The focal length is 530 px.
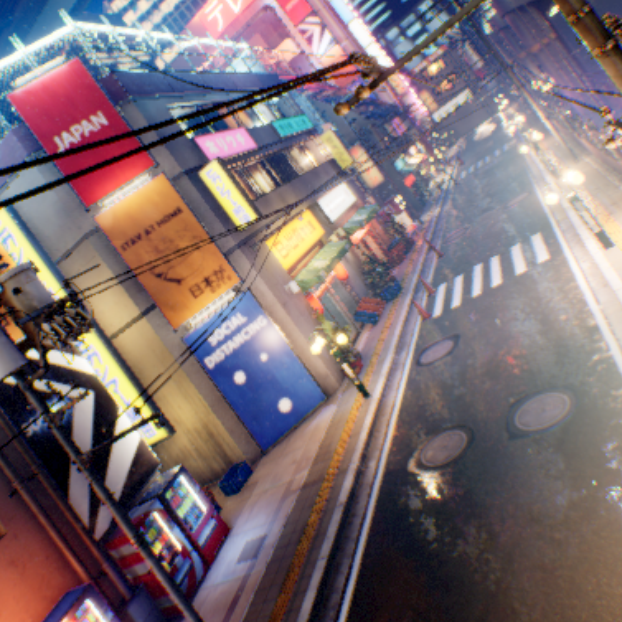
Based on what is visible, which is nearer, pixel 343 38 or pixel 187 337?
pixel 187 337

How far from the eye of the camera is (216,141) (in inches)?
757

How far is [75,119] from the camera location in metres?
15.2

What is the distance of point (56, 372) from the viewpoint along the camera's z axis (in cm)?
1242

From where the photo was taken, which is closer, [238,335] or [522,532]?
[522,532]

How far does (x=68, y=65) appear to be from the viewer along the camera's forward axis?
1517cm

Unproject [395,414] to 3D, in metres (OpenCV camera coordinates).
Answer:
(2.02, 2.56, 14.46)

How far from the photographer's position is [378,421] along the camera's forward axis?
14660 mm

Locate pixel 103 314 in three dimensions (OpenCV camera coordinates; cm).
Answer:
(-676, 8, 1639)

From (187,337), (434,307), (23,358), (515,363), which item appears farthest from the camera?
(434,307)

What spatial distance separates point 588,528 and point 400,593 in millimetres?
2918

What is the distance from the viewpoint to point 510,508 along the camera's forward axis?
30.3 ft

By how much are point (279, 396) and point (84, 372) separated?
6.28 metres

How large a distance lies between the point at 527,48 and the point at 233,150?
26350mm

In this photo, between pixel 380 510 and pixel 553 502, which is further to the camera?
pixel 380 510

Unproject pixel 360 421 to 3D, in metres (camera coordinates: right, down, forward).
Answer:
(1.17, 2.83, 14.82)

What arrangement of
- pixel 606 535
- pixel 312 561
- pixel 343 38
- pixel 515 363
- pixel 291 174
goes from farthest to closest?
pixel 343 38, pixel 291 174, pixel 515 363, pixel 312 561, pixel 606 535

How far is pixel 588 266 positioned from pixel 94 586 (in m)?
13.9

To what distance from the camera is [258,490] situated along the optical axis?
15.0m

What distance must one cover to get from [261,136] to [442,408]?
15.4 m

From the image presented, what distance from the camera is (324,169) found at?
92.2ft

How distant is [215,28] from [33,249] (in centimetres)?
5608

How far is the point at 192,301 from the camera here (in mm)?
16272
